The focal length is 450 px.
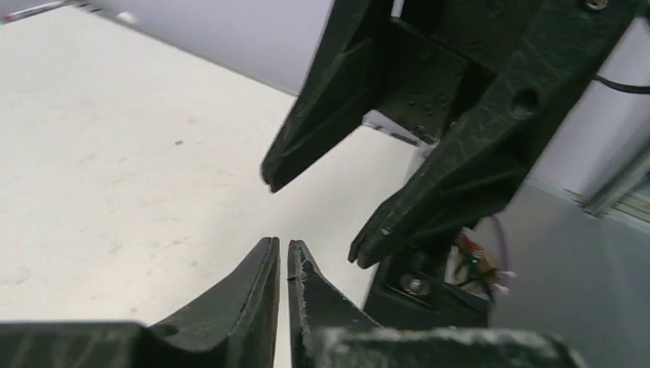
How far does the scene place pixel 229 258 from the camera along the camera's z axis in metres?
0.467

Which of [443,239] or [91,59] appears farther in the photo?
[91,59]

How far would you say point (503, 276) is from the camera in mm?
566

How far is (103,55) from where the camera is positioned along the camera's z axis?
706mm

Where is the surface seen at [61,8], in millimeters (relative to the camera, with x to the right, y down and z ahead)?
(-487, -323, 792)

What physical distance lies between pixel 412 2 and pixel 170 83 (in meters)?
0.580

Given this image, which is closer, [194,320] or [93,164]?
[194,320]

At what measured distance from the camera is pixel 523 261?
600 millimetres

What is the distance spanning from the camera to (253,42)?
81.6 centimetres

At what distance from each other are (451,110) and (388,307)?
32.0cm

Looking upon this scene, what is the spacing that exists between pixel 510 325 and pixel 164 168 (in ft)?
1.469

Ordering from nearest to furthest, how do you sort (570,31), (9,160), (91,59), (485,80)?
(570,31), (485,80), (9,160), (91,59)

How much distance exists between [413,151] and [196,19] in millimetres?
472

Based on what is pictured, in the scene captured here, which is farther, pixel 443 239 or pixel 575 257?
pixel 575 257

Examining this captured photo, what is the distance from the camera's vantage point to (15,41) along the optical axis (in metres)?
0.673

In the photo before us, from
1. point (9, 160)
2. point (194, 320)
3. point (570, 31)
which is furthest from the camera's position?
point (9, 160)

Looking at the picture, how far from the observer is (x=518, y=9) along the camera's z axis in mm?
162

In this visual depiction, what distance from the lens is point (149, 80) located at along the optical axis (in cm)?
68.5

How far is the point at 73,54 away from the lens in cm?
68.5

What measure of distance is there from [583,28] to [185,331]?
13.9 centimetres

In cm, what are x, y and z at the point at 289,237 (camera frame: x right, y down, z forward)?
(-4.2, 6.2, 51.7)

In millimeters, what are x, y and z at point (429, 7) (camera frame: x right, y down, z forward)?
(44, -75, 192)

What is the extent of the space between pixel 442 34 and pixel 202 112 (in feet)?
1.734
